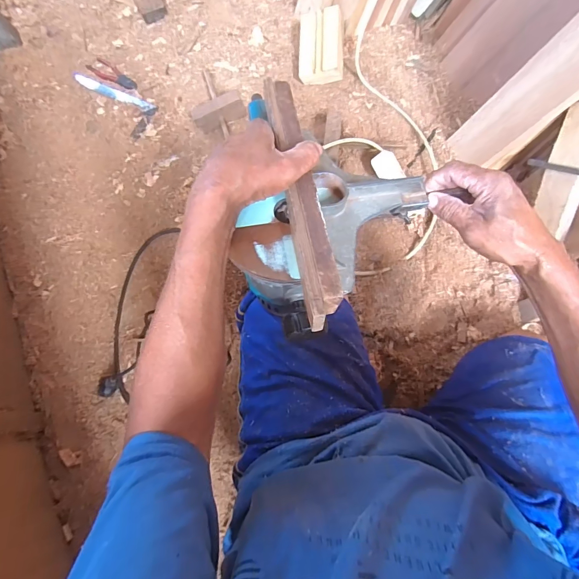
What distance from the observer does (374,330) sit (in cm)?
75.7

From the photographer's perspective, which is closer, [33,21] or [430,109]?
[430,109]

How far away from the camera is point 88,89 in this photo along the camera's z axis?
998mm

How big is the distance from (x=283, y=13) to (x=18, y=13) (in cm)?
83.0

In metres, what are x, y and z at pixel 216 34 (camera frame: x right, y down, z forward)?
(-0.214, -0.754, 1.006)

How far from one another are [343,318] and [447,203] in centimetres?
24.0

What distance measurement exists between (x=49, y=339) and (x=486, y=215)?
825mm

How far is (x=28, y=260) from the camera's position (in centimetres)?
81.4

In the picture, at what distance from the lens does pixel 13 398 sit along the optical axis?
0.68 meters

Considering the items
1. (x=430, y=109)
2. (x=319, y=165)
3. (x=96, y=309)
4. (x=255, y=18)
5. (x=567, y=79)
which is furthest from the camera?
(x=255, y=18)

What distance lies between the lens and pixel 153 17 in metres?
1.02

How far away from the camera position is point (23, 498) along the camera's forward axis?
2.012 feet

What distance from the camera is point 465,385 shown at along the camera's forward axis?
61.0 cm

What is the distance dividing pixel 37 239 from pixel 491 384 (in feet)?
3.20

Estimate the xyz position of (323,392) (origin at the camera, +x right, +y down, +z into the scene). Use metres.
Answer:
(0.046, 0.135, 0.498)

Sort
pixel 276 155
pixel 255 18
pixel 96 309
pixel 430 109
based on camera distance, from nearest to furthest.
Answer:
1. pixel 276 155
2. pixel 96 309
3. pixel 430 109
4. pixel 255 18

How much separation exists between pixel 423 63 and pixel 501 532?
1.03 m

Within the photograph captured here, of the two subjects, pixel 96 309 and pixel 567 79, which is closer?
pixel 567 79

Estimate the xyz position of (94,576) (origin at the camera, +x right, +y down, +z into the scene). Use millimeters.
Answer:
(-114, 167, 228)

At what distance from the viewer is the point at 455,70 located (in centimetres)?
89.8

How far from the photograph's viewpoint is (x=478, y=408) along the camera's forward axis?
0.56 metres

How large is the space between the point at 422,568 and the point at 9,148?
120.4cm

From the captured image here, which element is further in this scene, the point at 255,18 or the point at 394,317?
the point at 255,18
